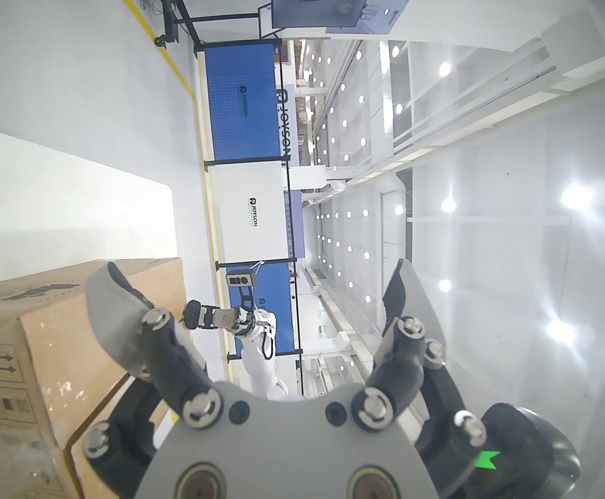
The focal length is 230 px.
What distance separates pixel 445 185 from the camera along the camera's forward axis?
4326 mm

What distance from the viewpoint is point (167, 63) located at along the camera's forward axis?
203.7 cm

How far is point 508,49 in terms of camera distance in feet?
9.659

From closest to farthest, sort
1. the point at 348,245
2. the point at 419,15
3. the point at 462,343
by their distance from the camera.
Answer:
the point at 419,15 < the point at 462,343 < the point at 348,245

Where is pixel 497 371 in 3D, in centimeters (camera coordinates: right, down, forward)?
(338.3, 191.1, 341.4)

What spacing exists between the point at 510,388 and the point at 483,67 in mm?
5116

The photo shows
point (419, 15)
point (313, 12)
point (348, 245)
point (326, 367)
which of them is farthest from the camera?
point (348, 245)

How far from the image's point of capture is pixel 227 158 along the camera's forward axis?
3001 millimetres

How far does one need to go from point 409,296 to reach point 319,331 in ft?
22.067

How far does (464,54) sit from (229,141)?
4071mm

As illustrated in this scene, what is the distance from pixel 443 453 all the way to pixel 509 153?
523.5 centimetres

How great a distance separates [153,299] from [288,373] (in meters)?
3.865

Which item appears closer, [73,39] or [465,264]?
[73,39]

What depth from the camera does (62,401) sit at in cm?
16.7

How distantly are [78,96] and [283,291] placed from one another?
283.0 cm

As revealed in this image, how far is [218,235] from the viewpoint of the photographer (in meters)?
3.130

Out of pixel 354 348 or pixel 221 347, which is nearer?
pixel 221 347

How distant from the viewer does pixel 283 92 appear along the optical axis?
2.938m

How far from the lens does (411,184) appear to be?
5038 mm

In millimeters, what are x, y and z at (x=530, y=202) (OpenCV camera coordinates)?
(3679, -780, 3184)

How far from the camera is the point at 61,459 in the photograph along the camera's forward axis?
16.1 cm

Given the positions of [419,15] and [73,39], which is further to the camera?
[419,15]

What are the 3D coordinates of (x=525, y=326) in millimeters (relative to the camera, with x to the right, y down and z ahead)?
(3556, 1096, 3135)
